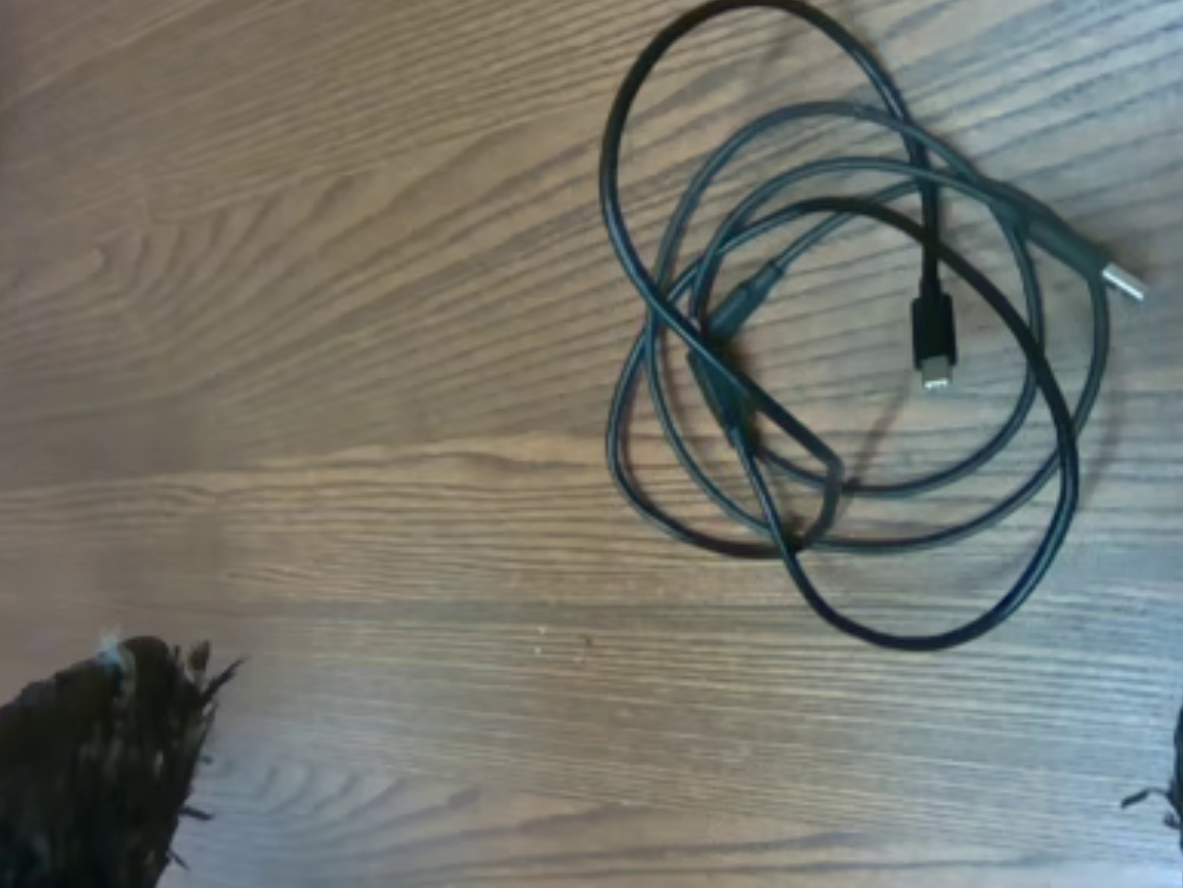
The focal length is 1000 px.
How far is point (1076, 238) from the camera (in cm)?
28.7
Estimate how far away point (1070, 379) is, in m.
0.304
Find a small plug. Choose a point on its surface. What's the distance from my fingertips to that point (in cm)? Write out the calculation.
Where the fingertips would meet: at (696, 696), depth ≈ 9.5 cm
Small plug: at (935, 339), depth ≈ 30.4 cm
Forward = object depth - fingertip depth = 30.4 - 9.5 = 20.9 cm
Right of the fingertips ≈ 7.2 cm
Down from the fingertips ≈ -3.2 cm
Total distance = sqrt(forward^2 + right^2 + down^2) = sqrt(20.9^2 + 7.2^2 + (-3.2)^2) = 22.3 cm
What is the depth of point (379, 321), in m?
0.432
